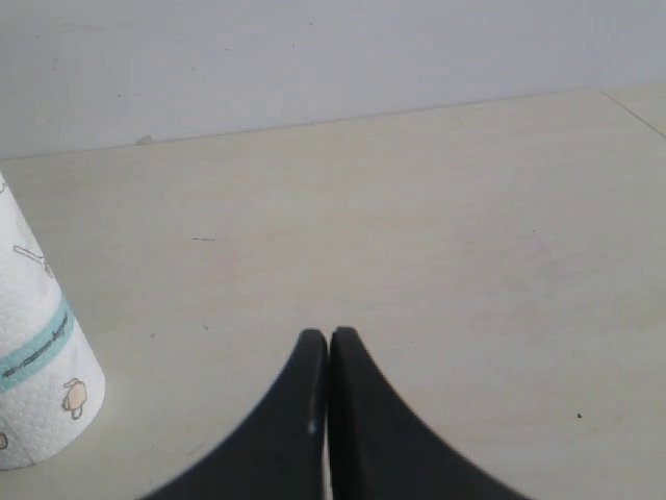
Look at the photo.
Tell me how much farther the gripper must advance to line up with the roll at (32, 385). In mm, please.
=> Approximately 138 mm
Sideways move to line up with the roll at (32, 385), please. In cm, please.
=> Left: 16.3 cm
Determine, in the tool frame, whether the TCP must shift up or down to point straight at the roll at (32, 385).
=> Down
